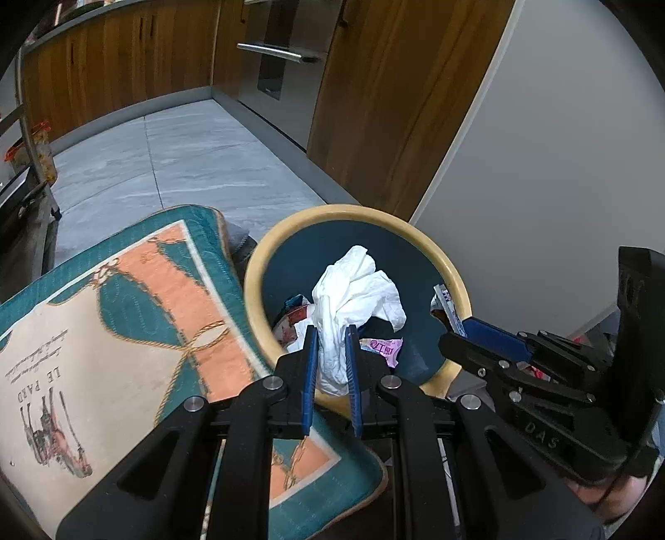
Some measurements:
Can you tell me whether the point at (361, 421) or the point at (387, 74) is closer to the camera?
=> the point at (361, 421)
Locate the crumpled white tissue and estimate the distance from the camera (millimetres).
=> (357, 290), 136 millimetres
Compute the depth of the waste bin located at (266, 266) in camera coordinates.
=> 257 millimetres
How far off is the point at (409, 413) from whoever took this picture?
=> 62 millimetres
